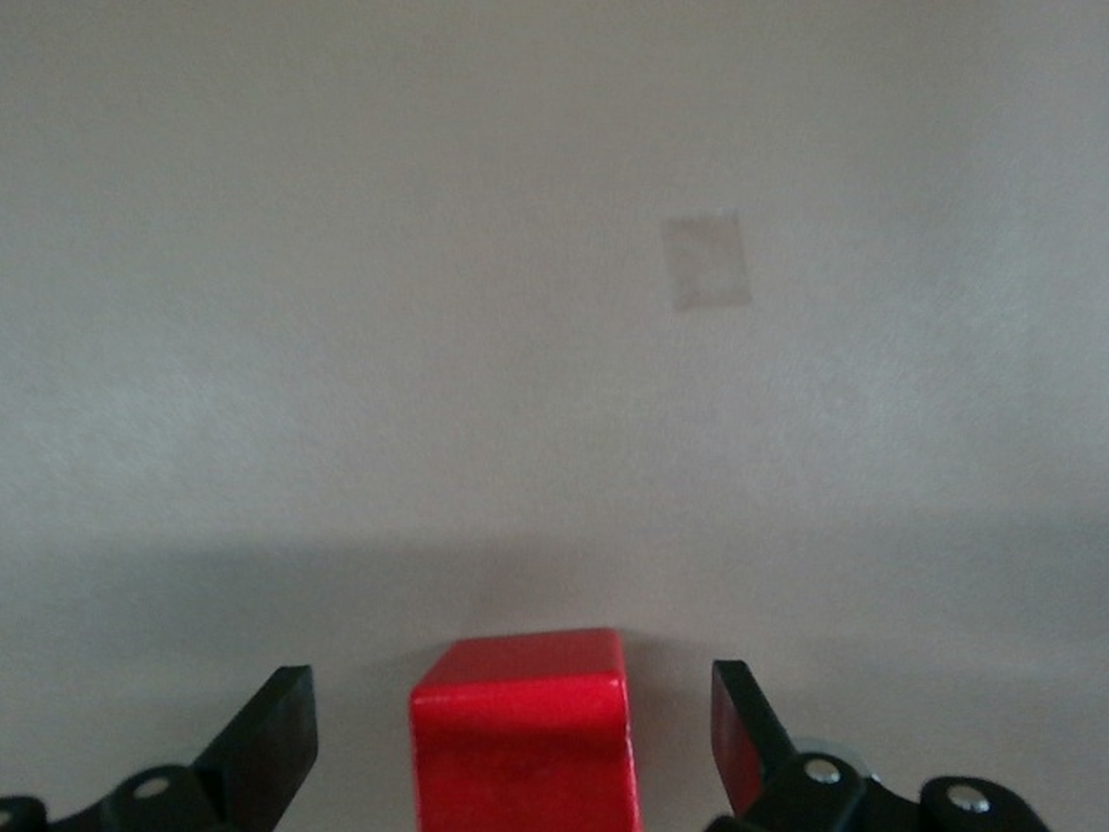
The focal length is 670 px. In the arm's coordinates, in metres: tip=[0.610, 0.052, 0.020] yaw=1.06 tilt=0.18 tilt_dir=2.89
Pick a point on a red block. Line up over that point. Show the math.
Red block: at (525, 730)
Spot straight below the gripper: (517, 677)
Error right in the image: about 0.004 m
Error up in the image: about -0.007 m
Image right, in the arm's axes = (cos(yaw), sin(yaw)) = (cos(1.06), sin(1.06)) = (0.489, 0.872)
Image up, in the arm's axes = (-sin(yaw), cos(yaw)) = (-0.872, 0.489)
Move = error right * image right + error up * image up = 0.004 * (0.489, 0.872) + (-0.007) * (-0.872, 0.489) = (0.008, 0.000) m
Target = tip + move = (0.610, 0.052) + (0.008, 0.000) = (0.618, 0.052) m
Distance to move = sqrt(0.008^2 + 0.000^2) = 0.008 m
Already lined up (within 0.02 m)? 0.008 < 0.02, so yes
